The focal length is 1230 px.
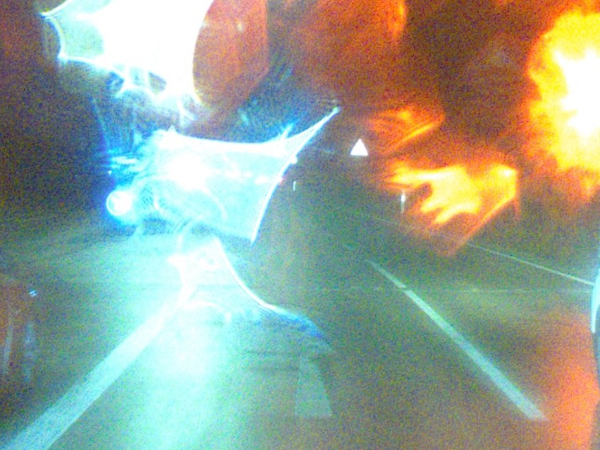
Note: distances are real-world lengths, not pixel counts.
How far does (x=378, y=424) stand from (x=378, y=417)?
0.66ft

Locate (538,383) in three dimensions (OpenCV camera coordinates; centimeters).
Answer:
(180, 115, 925)

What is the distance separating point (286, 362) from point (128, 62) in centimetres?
2348

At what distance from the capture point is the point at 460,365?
402 inches

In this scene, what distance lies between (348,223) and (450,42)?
1102cm

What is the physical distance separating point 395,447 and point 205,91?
3452cm

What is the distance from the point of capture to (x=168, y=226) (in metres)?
33.4

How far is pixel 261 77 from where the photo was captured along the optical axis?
4133 cm

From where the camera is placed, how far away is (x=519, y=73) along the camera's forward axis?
4519cm

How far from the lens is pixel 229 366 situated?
10072 mm

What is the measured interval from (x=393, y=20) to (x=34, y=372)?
63.4 m

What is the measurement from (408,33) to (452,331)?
57494 mm

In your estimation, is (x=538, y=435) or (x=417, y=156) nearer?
(x=538, y=435)

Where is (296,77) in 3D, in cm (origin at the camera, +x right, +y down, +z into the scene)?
(-15, -683, 5964)

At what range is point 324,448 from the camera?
7.17 meters

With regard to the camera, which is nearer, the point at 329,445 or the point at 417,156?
the point at 329,445

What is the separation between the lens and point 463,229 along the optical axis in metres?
33.9

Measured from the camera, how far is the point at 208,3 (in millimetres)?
40939

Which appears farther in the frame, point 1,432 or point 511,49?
point 511,49

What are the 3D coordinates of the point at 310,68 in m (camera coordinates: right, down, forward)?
(0.52, -7.25, 59.35)

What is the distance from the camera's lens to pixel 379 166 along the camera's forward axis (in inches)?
2350

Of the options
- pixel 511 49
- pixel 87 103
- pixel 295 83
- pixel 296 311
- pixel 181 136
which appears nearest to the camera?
pixel 296 311

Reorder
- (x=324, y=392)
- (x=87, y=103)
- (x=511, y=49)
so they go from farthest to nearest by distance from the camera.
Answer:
(x=511, y=49)
(x=87, y=103)
(x=324, y=392)
